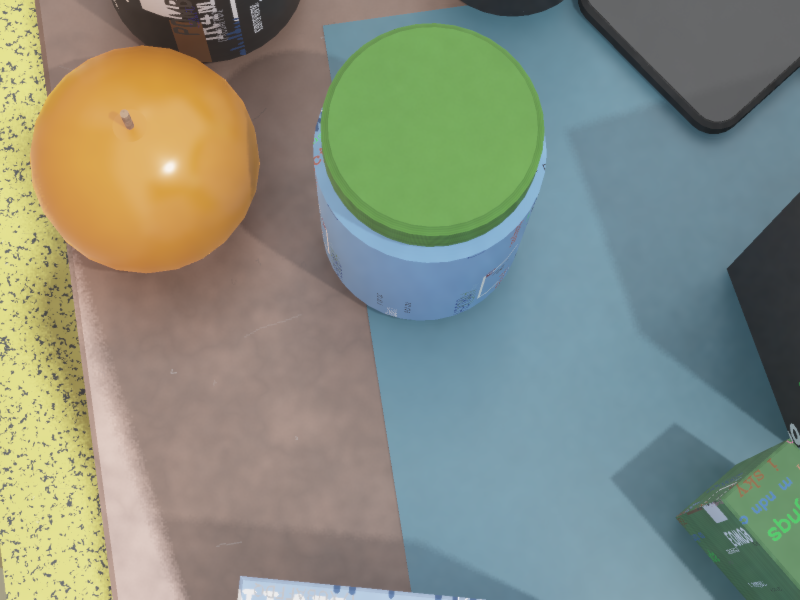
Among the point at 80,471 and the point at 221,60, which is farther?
the point at 80,471

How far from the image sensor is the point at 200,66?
1.493 ft

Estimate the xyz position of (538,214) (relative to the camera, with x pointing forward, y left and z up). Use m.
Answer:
(0.496, -0.046, 0.028)

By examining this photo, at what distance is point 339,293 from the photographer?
0.490 metres

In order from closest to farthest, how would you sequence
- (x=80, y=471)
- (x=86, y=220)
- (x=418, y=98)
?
(x=418, y=98), (x=86, y=220), (x=80, y=471)

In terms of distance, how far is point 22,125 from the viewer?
1150 millimetres

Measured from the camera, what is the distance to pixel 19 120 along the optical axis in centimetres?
115.1

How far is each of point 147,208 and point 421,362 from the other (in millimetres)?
105

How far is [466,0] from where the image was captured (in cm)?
51.0

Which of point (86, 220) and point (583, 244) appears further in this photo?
point (583, 244)

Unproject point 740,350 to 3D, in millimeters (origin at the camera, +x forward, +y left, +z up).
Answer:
(488, -110, -16)

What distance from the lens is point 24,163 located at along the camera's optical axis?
3.751ft

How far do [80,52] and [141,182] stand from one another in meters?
0.095

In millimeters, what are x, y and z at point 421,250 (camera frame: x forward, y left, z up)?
(407, -6, 13)

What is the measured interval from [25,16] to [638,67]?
2.543 feet

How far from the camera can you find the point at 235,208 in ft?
1.490

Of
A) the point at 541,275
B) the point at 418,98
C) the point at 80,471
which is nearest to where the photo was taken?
the point at 418,98

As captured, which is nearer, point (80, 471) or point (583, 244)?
point (583, 244)

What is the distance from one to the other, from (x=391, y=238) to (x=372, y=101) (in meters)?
0.037

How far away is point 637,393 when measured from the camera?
0.484 m

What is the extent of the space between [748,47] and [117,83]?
209 millimetres

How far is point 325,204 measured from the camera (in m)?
0.417

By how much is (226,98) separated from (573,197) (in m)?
0.122
